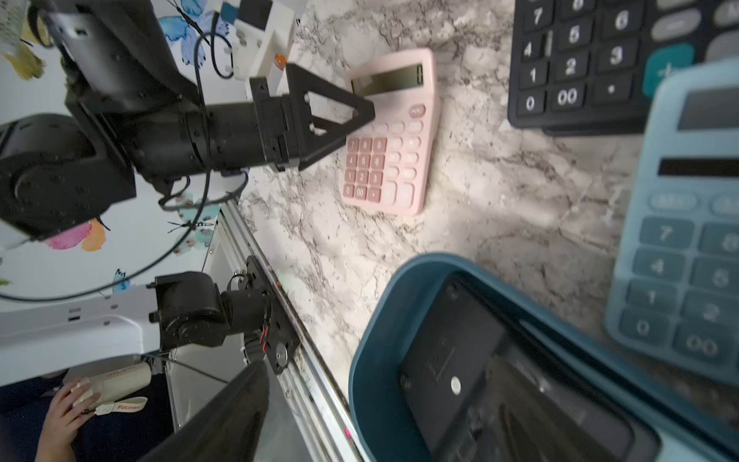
Compared with the jaws, the black calculator located at <594, 52> is further to the right in the image.
The gripper backs away from the blue calculator located at <673, 297> by moving to the left.
The way the blue calculator located at <673, 297> must go, vertically in the frame, to land at the black calculator located at <594, 52> is up.
